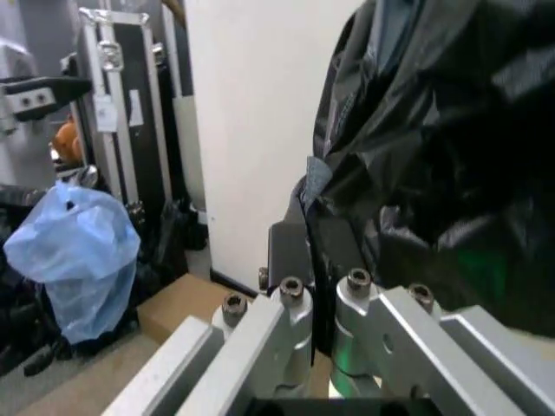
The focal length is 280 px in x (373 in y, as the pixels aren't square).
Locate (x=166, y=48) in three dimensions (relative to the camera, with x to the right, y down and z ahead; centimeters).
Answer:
(-49.4, -54.8, 127.0)

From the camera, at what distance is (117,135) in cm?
107.0

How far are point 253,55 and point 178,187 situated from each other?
86.9cm

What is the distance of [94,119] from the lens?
3.296 ft

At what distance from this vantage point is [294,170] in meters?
0.645

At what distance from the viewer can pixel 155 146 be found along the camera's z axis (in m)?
1.213

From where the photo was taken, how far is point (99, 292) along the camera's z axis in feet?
2.318

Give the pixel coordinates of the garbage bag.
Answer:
[434, 130]

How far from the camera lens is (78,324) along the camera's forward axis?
697mm

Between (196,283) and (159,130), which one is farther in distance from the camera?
(159,130)

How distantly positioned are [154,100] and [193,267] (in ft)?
1.782

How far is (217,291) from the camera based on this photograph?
2.711ft

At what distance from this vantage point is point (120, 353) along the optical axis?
2.397 feet

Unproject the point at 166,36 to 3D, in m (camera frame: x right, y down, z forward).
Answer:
(-0.494, -0.585, 1.260)

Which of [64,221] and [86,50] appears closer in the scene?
[64,221]

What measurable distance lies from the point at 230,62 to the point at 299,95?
0.235 m

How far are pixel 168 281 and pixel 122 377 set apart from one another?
282 mm

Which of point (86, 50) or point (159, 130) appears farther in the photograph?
point (159, 130)
